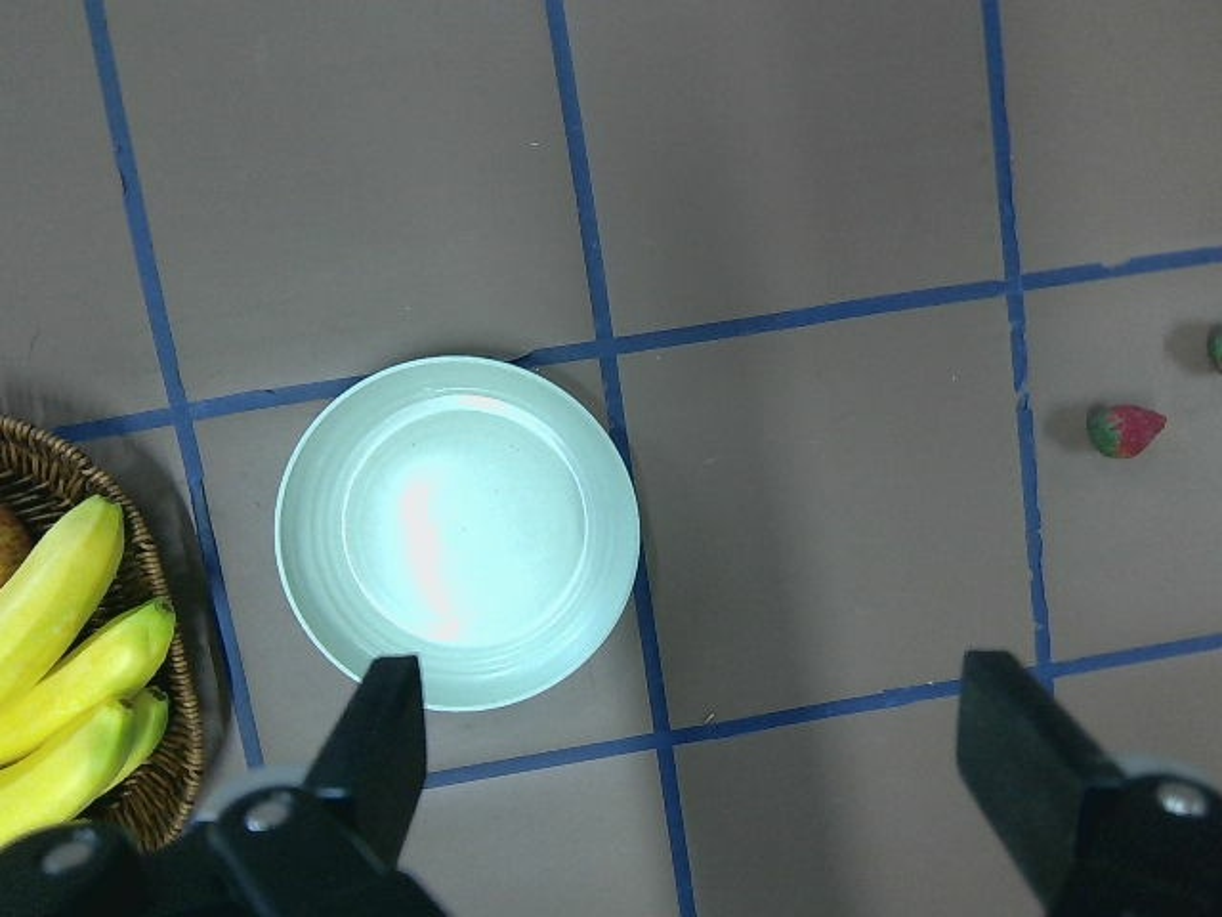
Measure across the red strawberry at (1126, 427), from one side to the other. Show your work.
Actual size ≈ 3.0 cm
Opposite edges: (1126, 405), (1126, 457)
Apparent size = 457 - 405 = 52 px
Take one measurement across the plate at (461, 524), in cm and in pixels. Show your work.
Actual size ≈ 19.7 cm
Opposite edges: (287, 464), (627, 597)
Apparent size = √((627 - 287)² + (597 - 464)²) = 365 px
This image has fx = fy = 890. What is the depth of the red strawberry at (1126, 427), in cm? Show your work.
Depth = focal length × actual size / apparent size = 890 × 3.0 / 52 = 51.3 cm
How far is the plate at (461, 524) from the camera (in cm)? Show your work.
Depth = focal length × actual size / apparent size = 890 × 19.7 / 365 = 48.0 cm
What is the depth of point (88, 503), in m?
0.445
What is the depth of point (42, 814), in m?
0.435
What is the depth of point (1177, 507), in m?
0.540
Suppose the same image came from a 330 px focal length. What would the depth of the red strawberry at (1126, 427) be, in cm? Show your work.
Depth = focal length × actual size / apparent size = 330 × 3.0 / 52 = 19.0 cm
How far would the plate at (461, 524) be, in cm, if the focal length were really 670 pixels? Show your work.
Depth = focal length × actual size / apparent size = 670 × 19.7 / 365 = 36.2 cm
